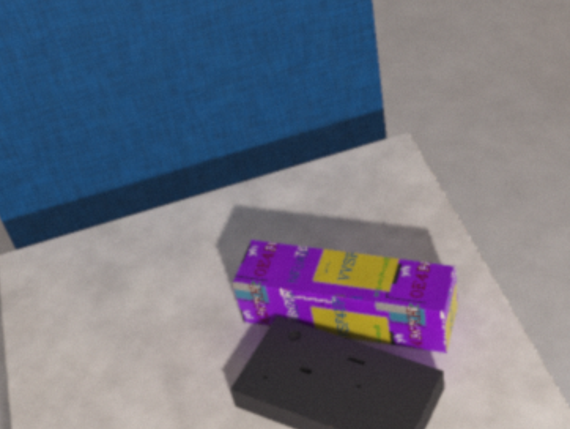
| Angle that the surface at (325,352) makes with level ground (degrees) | 0 deg |
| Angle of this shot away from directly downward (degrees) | 45 deg |
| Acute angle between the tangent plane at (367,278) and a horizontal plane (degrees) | 0 deg |
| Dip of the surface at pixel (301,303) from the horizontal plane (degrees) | 90 deg |
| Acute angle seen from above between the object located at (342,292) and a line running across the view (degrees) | 17 deg |
